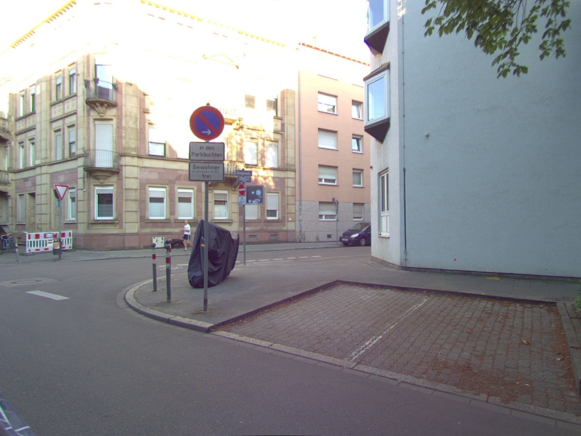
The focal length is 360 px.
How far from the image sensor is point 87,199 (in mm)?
19544

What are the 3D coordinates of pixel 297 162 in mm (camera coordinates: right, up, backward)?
(505, 3875, -26251)

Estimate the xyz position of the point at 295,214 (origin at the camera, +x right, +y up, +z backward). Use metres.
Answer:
(0.34, 0.24, -26.12)

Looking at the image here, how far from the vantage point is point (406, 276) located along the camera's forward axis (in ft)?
30.3

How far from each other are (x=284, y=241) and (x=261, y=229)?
77.7 inches

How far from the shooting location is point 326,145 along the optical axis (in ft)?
92.2

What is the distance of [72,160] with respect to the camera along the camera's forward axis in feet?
67.1

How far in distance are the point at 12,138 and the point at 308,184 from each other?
70.1 feet

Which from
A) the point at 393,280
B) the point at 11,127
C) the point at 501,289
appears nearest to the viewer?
the point at 501,289

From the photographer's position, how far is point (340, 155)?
28.7 meters

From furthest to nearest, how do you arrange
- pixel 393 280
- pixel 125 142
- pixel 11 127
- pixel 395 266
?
pixel 11 127
pixel 125 142
pixel 395 266
pixel 393 280

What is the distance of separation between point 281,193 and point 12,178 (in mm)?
19066

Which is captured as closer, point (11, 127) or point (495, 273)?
point (495, 273)

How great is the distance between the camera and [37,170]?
74.6 ft

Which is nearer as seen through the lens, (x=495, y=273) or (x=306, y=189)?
(x=495, y=273)

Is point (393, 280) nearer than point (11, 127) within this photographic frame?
Yes

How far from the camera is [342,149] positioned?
1134 inches

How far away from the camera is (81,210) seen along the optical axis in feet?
64.1

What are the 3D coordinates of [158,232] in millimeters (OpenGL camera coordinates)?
(-7610, -826, -20641)

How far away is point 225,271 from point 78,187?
15166 mm

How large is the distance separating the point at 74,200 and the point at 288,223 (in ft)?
43.8

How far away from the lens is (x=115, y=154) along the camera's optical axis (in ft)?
63.9

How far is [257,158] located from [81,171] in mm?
10549
